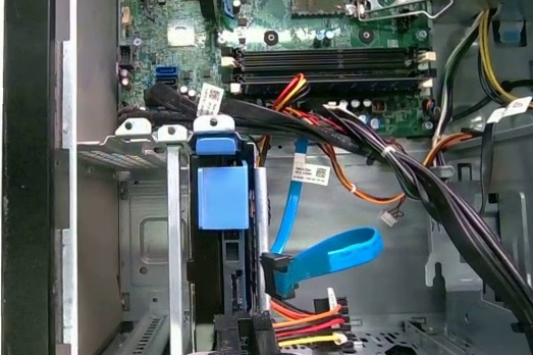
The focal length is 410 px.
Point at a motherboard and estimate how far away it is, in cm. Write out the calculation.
Pixel: (237, 8)
Opposite edges: (119, 30), (430, 30)
Apparent size = 430 - 119 = 311 px
Actual size ≈ 24.5 cm
Distance from the camera = focal length × actual size / apparent size = 410 × 24.5 / 311 = 32.3 cm
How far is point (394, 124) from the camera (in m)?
0.312
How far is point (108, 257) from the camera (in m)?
0.280
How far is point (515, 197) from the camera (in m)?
0.227
